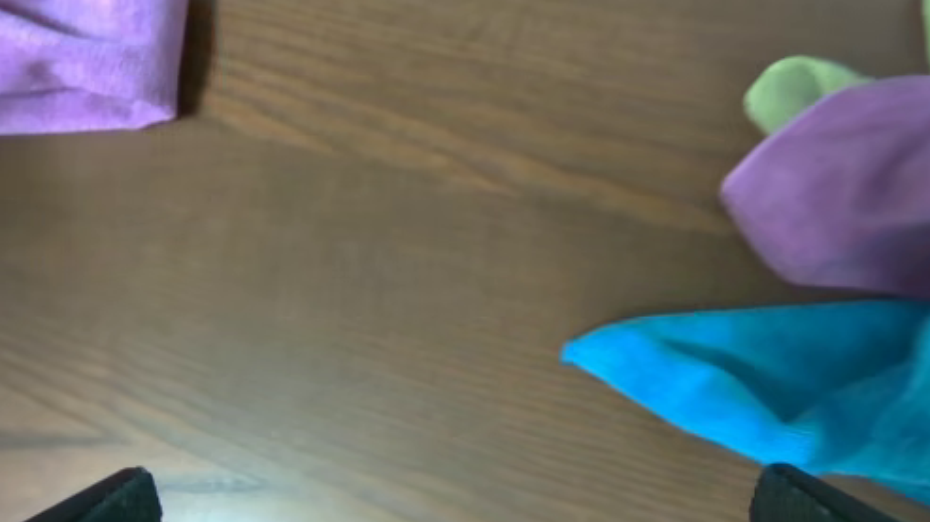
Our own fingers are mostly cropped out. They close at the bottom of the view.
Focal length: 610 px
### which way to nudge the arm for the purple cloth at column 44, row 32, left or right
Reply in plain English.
Easy: left.

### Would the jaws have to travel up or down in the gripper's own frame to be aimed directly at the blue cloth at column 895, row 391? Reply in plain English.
In the tool frame, pointing straight at the blue cloth at column 895, row 391 requires the gripper to move down.

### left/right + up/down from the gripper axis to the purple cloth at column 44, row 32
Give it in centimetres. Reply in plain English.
It's 21.5 cm left and 6.2 cm up in the gripper's frame.

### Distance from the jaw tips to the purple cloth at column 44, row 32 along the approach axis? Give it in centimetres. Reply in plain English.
Something like 27.5 cm.

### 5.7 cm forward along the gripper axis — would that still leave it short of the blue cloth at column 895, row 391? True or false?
true

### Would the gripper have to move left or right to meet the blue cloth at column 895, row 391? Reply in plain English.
Right, no doubt.

